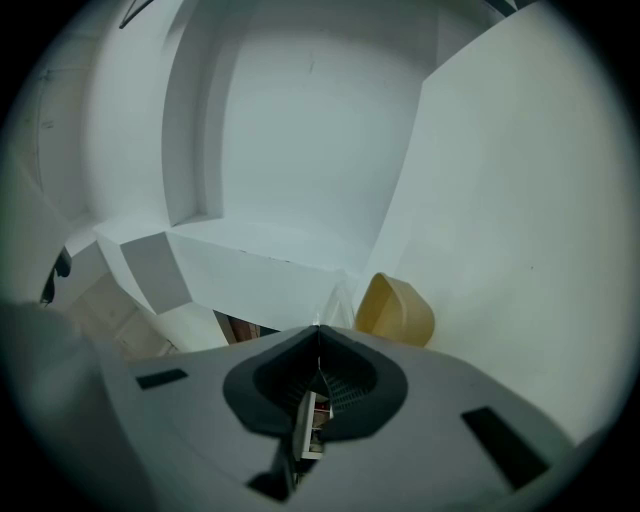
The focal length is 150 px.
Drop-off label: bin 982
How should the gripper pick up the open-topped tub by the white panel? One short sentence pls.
Pinch it gently by the rim with one jaw inside and one outside, keeping it level in case there's something in it.
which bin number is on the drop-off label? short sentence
The drop-off label says bin 982.
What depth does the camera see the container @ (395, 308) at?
21.0 centimeters.
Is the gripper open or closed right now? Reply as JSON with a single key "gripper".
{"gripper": "closed"}
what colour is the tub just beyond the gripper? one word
Tan
